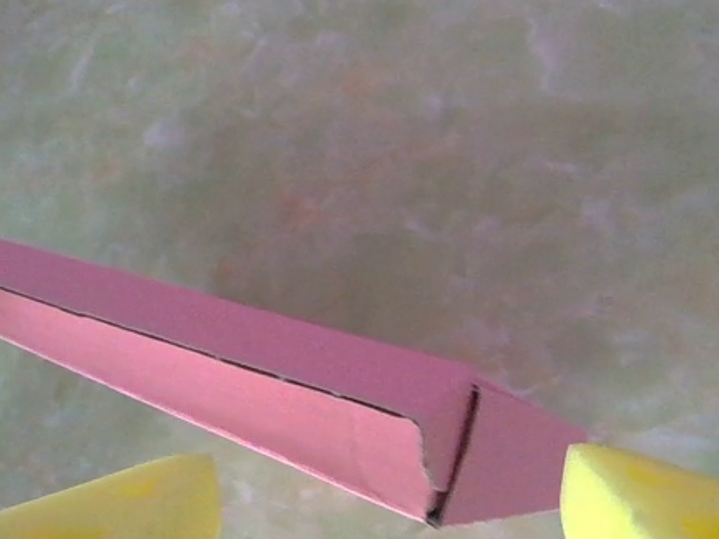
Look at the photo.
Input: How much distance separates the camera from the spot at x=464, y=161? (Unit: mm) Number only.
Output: 296
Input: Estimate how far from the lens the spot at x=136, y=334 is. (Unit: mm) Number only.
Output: 173
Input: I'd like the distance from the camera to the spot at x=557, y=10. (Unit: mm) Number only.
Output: 293
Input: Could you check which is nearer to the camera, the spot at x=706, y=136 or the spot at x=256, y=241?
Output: spot at x=706, y=136
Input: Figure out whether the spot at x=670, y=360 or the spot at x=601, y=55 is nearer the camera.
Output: spot at x=670, y=360
